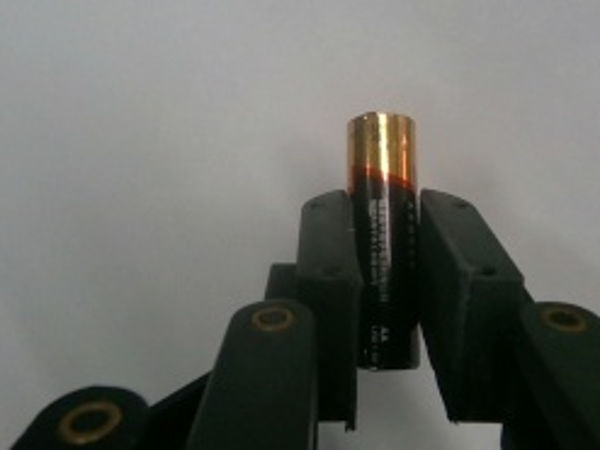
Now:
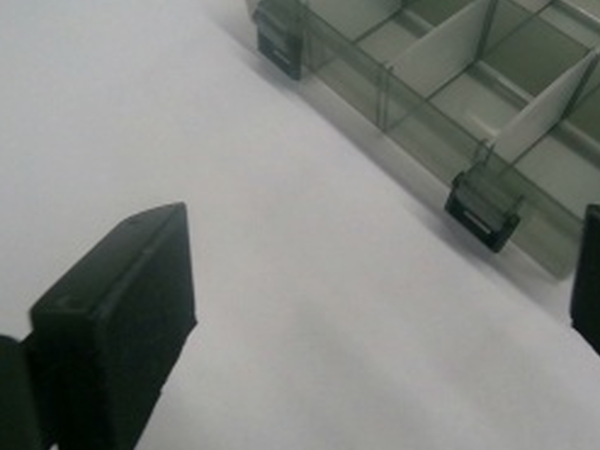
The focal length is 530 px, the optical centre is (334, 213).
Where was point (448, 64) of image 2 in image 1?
out of view
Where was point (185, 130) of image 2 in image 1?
out of view
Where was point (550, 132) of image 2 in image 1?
out of view
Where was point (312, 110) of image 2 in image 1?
out of view
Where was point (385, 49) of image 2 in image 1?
out of view
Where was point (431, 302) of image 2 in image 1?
out of view
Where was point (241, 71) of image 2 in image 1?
out of view
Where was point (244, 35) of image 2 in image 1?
out of view
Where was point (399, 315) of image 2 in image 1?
out of view
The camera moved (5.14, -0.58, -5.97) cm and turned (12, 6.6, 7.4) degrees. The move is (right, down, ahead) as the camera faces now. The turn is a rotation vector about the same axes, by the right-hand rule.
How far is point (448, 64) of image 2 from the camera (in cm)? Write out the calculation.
Same point in image 1: out of view, so can't triangulate
Depth ≈ 23.1 cm
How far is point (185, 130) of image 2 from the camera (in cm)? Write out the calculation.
Same point in image 1: out of view, so can't triangulate
Depth ≈ 23.9 cm
